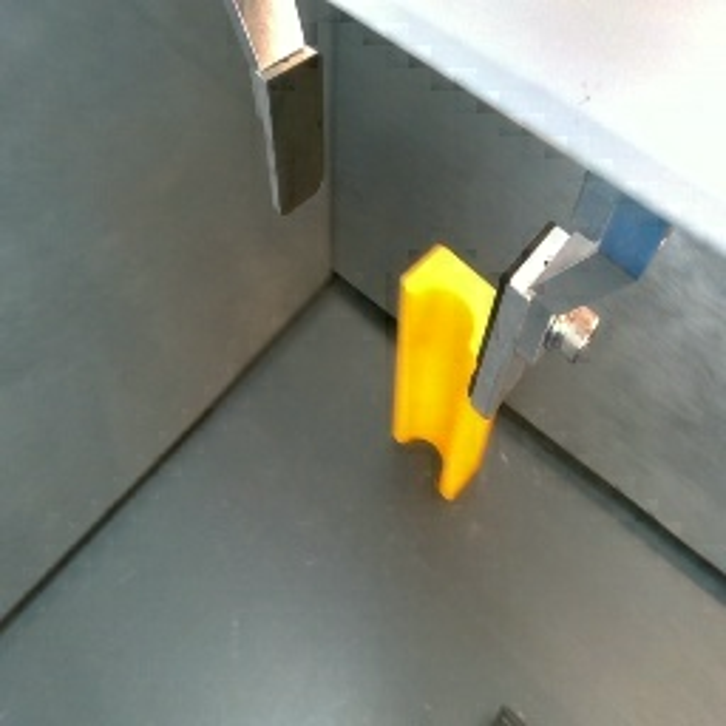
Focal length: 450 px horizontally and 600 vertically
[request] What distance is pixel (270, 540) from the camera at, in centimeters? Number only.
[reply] 25.1
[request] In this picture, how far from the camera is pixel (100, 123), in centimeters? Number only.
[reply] 25.2
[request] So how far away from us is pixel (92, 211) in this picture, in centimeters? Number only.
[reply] 24.9
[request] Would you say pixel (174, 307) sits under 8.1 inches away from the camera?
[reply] No.
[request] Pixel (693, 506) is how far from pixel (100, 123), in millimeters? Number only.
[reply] 361
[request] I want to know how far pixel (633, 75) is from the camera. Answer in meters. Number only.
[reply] 0.063
